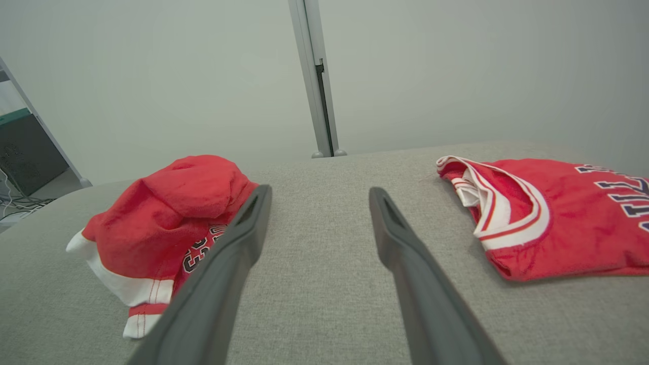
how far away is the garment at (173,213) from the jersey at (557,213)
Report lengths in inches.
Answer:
~13.8 inches
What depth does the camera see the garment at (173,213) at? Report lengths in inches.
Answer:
~8.8 inches
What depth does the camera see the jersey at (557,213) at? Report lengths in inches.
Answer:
~8.6 inches
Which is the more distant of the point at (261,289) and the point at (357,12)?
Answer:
the point at (357,12)
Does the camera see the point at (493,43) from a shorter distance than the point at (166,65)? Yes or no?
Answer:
yes
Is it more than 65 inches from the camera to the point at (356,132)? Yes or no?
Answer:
no
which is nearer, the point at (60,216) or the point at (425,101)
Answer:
the point at (60,216)
